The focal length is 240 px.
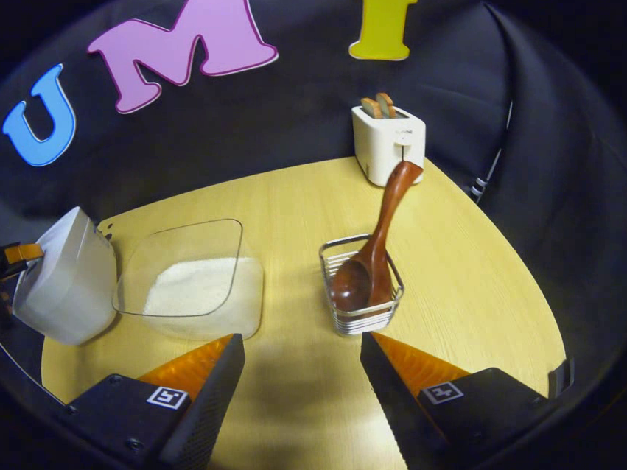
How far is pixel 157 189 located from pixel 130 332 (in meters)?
0.468

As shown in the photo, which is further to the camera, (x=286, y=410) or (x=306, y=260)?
(x=306, y=260)

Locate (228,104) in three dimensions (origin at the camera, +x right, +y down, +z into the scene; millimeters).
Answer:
(-176, -327, 424)

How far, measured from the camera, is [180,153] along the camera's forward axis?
0.500m

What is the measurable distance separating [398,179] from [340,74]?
40.2 cm

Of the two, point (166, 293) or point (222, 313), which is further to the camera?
point (166, 293)

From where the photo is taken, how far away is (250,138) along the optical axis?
1.738 ft

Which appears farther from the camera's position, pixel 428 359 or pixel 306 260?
pixel 306 260

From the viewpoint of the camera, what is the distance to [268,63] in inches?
13.90

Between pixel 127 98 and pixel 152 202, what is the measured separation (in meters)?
0.398

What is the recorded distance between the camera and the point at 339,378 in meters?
0.229

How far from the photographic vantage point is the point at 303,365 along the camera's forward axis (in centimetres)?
24.9

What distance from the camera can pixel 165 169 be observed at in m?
0.526

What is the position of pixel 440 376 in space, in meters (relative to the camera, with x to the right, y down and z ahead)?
(0.062, 0.073, 0.081)

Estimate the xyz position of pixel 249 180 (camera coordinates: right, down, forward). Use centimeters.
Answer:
(-17.4, -17.2, 62.3)

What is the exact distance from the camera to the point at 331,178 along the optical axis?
57.1 centimetres

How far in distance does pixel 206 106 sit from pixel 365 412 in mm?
650

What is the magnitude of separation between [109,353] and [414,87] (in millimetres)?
951

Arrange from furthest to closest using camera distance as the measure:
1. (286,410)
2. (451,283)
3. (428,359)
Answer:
(451,283) → (286,410) → (428,359)

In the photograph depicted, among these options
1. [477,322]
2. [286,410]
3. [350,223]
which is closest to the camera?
[286,410]

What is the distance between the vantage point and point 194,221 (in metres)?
0.516

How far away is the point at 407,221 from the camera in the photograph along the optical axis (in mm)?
412

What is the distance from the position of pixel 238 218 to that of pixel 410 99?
553mm
